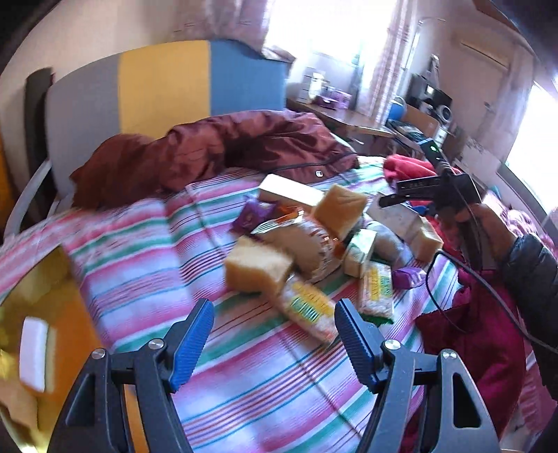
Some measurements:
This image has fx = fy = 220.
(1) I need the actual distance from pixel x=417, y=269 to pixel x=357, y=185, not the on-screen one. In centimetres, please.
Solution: approx 26.4cm
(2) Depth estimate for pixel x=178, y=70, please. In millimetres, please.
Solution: 561mm or so.
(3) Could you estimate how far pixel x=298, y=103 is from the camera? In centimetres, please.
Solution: The camera is 101.0cm from pixel x=298, y=103.
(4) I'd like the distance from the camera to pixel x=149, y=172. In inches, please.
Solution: Depth: 11.1in.
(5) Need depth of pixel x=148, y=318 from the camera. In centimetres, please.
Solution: Pixel x=148, y=318 sits about 19.3cm away.
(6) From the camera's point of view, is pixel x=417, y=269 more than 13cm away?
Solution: yes
